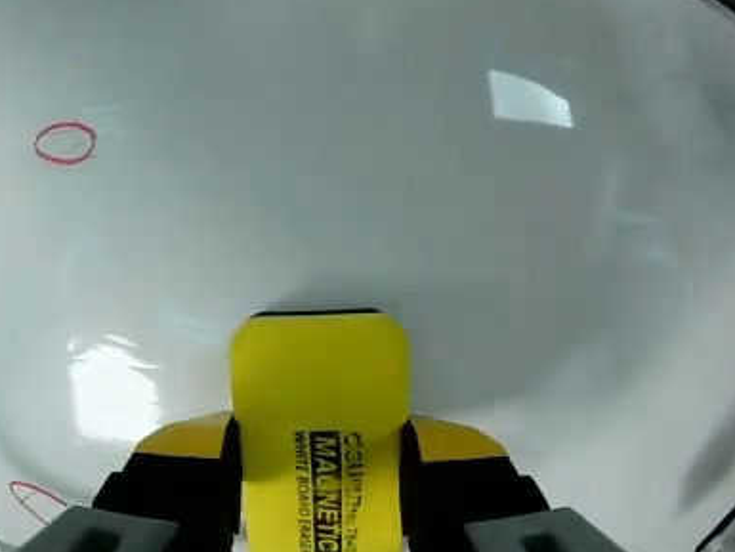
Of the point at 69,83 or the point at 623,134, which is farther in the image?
the point at 623,134

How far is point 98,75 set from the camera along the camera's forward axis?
0.121 metres

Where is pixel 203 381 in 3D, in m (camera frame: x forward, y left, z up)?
(0.127, 0.055, -0.037)

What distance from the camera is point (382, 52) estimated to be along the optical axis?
0.136m

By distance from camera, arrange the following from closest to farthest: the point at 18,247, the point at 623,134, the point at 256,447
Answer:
the point at 256,447, the point at 18,247, the point at 623,134

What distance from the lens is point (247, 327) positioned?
0.319 feet

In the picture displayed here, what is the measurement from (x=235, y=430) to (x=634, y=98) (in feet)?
0.704

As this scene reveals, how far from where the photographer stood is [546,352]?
0.467 ft

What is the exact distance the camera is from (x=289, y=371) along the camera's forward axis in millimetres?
96

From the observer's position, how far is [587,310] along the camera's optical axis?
0.145 meters

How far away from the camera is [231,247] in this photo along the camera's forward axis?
128mm

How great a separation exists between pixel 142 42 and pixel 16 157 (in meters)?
0.074

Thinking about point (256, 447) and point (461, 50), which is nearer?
point (256, 447)

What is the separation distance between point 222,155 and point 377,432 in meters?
0.102

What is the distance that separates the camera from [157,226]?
0.125 metres

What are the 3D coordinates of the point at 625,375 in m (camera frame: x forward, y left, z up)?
(0.148, -0.115, -0.045)

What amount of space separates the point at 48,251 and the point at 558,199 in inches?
7.86
